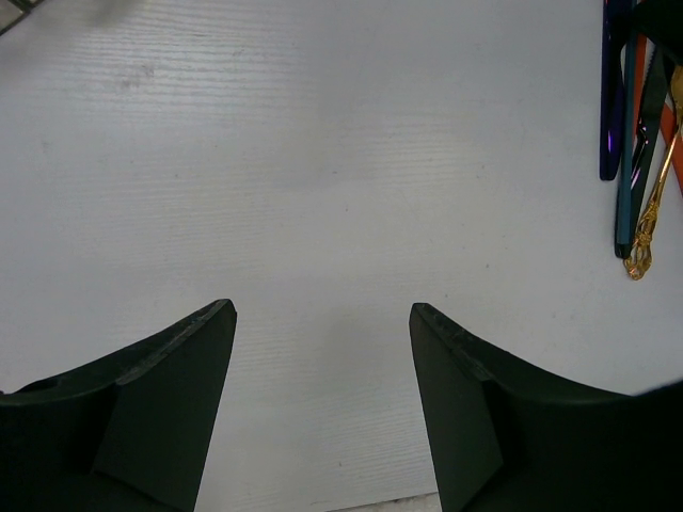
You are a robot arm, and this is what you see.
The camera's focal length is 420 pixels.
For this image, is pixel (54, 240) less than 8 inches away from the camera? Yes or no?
no

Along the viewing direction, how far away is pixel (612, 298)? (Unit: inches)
approximately 13.5 inches

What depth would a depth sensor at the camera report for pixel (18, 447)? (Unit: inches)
approximately 2.1 inches

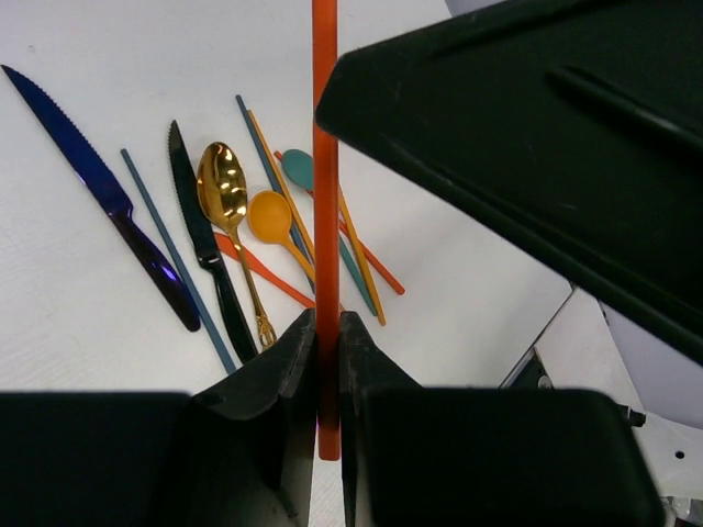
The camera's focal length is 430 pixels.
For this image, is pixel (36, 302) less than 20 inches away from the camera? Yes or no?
yes

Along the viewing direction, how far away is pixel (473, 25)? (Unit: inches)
approximately 2.4 inches

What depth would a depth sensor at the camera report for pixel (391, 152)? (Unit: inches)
approximately 2.7 inches

